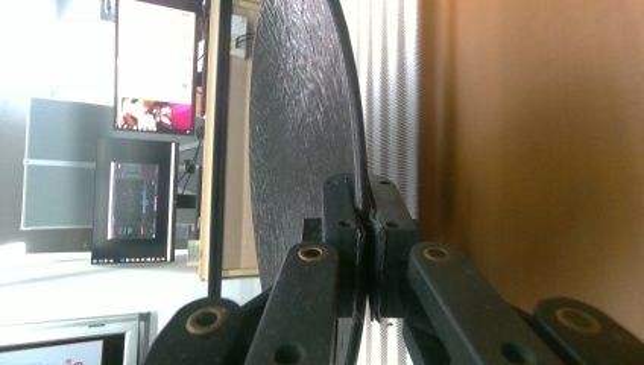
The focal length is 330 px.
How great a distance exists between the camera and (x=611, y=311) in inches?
4.08

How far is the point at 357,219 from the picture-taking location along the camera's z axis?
0.285 ft

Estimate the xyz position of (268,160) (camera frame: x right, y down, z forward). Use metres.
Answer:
(-0.042, -0.016, 0.252)

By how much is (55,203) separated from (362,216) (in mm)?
2209

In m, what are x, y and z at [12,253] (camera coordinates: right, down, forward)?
(-1.637, 0.376, 1.728)

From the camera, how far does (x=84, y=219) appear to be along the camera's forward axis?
1797 millimetres

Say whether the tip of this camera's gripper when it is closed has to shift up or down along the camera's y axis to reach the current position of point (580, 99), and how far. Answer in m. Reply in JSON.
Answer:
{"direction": "up", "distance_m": 0.036}

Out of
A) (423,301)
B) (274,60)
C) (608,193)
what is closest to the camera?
(423,301)

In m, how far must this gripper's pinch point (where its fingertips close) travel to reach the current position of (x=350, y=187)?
0.008

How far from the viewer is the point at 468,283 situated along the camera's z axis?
0.06m

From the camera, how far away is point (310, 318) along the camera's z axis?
54 mm

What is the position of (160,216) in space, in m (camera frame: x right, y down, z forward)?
(-0.804, 0.171, 1.621)

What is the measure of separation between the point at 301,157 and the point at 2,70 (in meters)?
3.06

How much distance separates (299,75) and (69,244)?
7.114 ft

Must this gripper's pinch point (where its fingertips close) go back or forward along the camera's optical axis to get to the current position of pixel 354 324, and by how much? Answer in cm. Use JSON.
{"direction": "back", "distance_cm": 2.9}

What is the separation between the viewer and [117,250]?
1544mm

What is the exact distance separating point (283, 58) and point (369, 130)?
93 mm

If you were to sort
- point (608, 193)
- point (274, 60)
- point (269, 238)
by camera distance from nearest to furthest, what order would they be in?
1. point (608, 193)
2. point (274, 60)
3. point (269, 238)

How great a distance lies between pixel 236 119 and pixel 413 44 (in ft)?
4.15

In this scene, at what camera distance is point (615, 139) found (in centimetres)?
10.4

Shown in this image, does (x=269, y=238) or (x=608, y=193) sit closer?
(x=608, y=193)

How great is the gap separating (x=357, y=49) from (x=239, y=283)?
1.25 m

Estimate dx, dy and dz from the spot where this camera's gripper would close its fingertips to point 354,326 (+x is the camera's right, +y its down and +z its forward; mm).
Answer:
(-1, 30, -29)

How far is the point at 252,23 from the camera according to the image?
1.41 m

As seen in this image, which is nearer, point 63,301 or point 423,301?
point 423,301

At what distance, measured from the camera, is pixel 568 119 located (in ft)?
0.39

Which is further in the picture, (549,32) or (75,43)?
(75,43)
